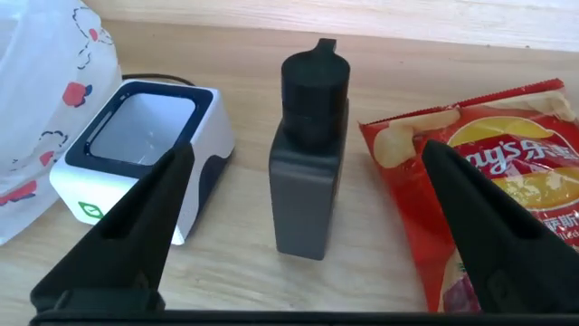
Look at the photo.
Q: The point at (x=479, y=206) vs the point at (x=121, y=289): is the first one nearer the camera? Reply YES or NO.
A: NO.
Q: The point at (x=334, y=85) vs the point at (x=355, y=241): is the first one nearer the camera? Reply YES or NO.
A: YES.
Q: The point at (x=52, y=260) vs the point at (x=529, y=17): is the first one nearer the camera? Reply YES or NO.
A: YES.
Q: Could you estimate how far the point at (x=543, y=196) is from the camera in centimetres?
A: 16.2cm.
Q: How far would I have to move to get from the point at (x=543, y=196) to the point at (x=334, y=85) in a straight line in centimetres?
A: 14.1cm.
Q: Estimate the distance that separates the point at (x=355, y=241) and the point at (x=52, y=260). Measure in centimetres.
A: 22.1cm.
